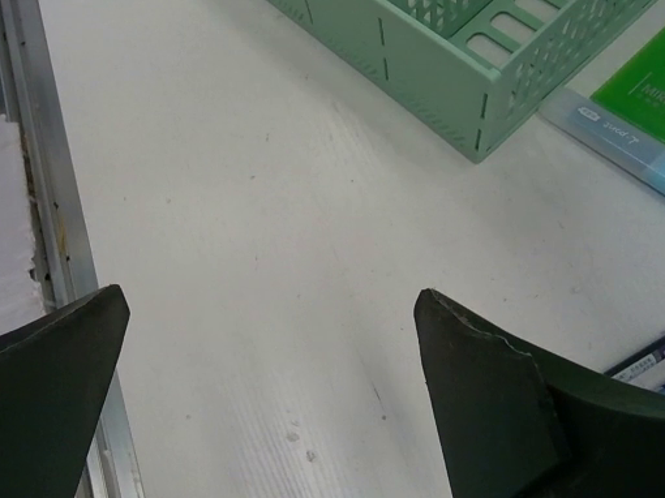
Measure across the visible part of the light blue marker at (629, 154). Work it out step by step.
True span ≈ 2.3 cm
Edge pixels: (622, 167), (644, 133)
Apparent span = √((644 − 622)² + (167 − 133)²) = 40 px
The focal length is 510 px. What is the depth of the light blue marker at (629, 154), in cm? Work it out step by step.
Depth = focal length × true span / apparent span = 510 × 2.3 / 40 = 29.3 cm
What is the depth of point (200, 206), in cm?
37.3
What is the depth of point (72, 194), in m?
0.408
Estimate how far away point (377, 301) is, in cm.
31.8
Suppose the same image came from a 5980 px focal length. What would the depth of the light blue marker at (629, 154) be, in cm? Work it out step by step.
Depth = focal length × true span / apparent span = 5980 × 2.3 / 40 = 343.8 cm
